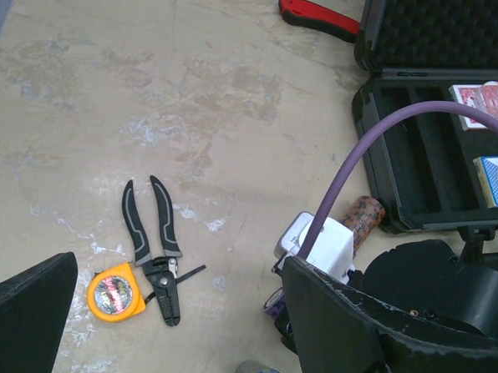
> How far ahead along the tool axis is the yellow tape measure from the TCP (inches)? Leave out the unit.
3.9
> How far are the pincers' tips from the handle located at <170, 249> (inches)? Leave out the unit.
10.8
> The yellow tape measure, left or right of the fingertips, and how much (inches)?
left: 3.2
